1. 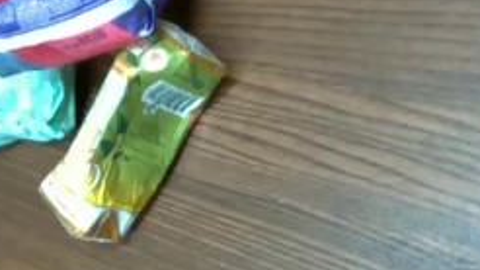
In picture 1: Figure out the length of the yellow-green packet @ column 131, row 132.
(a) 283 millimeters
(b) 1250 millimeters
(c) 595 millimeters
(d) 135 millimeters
(d)
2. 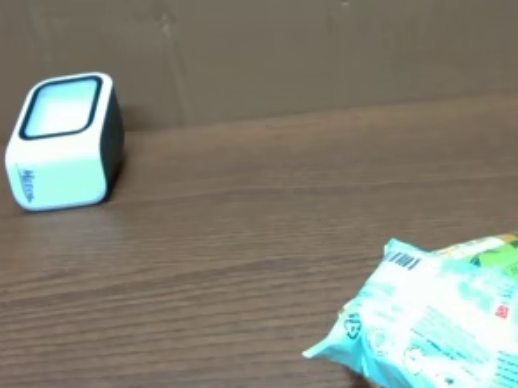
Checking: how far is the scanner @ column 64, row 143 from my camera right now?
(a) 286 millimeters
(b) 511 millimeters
(b)
